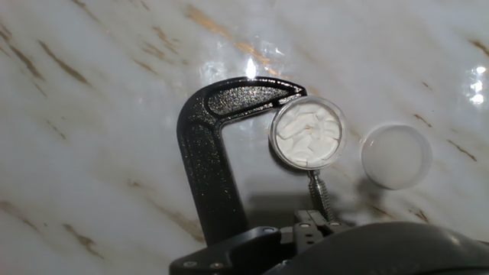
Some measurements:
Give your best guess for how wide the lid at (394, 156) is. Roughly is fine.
7 cm
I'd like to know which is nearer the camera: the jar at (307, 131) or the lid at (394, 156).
the jar
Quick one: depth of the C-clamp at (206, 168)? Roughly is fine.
35 cm
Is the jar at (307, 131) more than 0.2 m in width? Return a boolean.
false
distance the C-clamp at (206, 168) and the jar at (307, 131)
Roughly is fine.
11 cm
